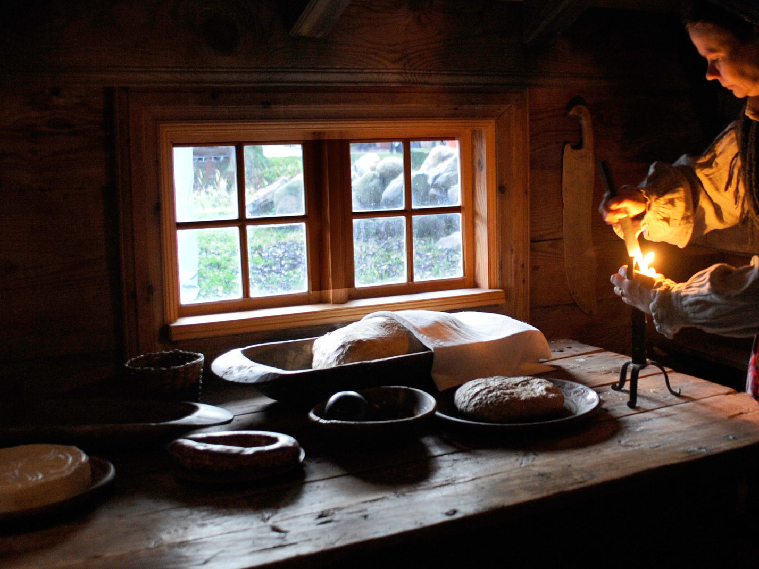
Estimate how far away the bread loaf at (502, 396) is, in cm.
177.1
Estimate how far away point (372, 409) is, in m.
1.752
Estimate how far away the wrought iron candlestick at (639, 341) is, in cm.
192.4
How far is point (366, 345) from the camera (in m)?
2.021
